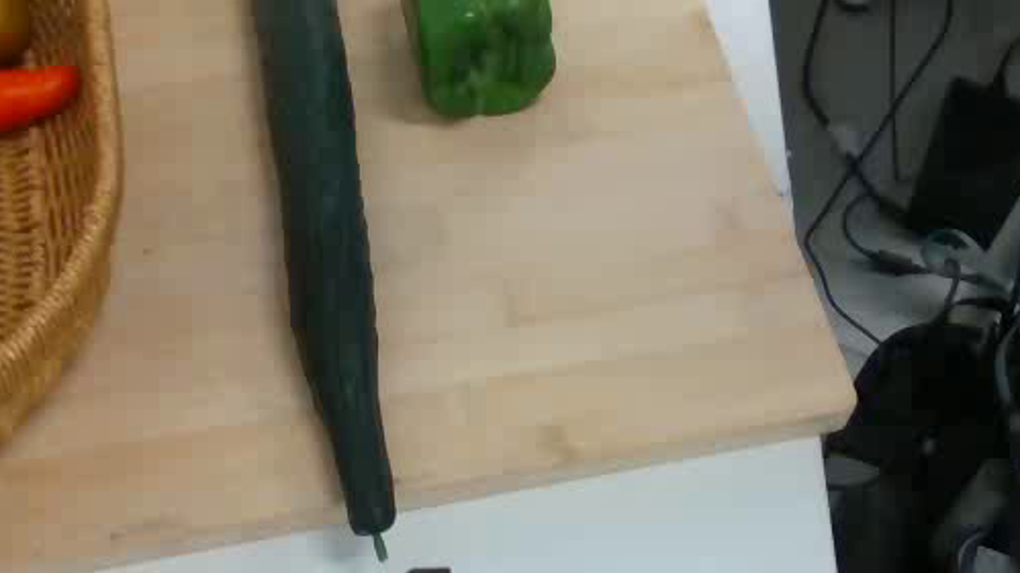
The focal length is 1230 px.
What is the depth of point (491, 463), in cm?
51.8
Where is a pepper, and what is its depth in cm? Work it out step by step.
Pixel: (475, 19)
Endpoints: (411, 42), (552, 42)
Apparent span = 552 - 411 = 141 px
True span ≈ 6.6 cm
Depth = focal length * true span / apparent span = 1230 * 6.6 / 141 = 57.6 cm
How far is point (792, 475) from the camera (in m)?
0.54
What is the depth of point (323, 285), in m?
0.51
